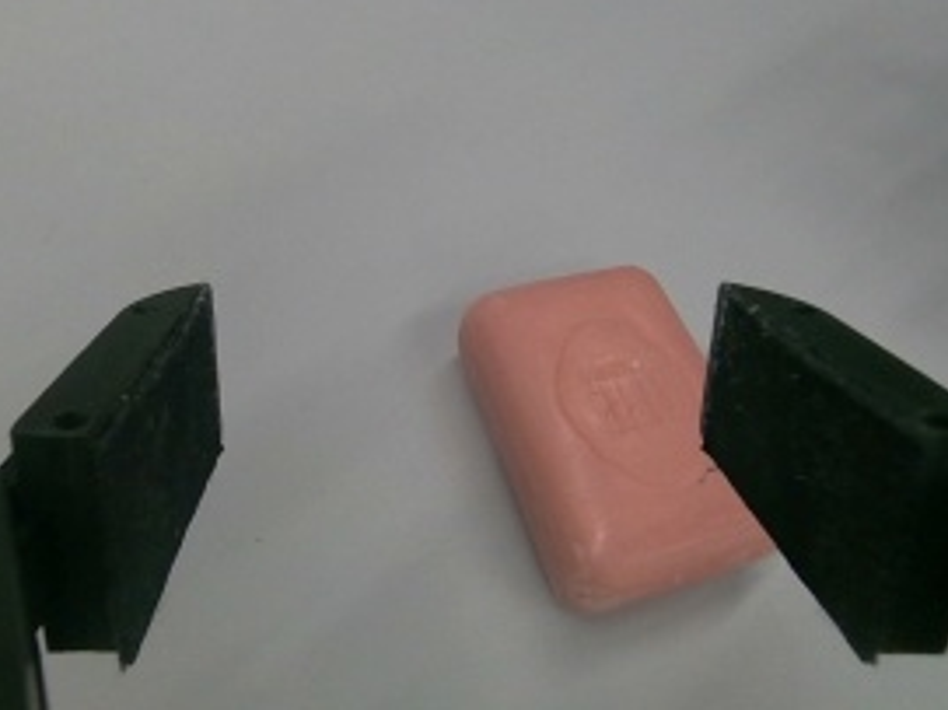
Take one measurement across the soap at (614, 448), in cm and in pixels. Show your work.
Physical span ~ 7.5 cm
Opposite edges: (552, 281), (668, 593)
Apparent span = sqrt((668 - 552)**2 + (593 - 281)**2) = 333 px
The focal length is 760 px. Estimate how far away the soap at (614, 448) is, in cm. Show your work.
Distance = focal length * physical span / apparent span = 760 * 7.5 / 333 = 17.1 cm
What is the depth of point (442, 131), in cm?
26.1
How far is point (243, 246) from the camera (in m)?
0.23
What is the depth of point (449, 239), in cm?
23.3
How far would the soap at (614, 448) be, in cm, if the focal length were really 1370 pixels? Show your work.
Distance = focal length * physical span / apparent span = 1370 * 7.5 / 333 = 30.9 cm
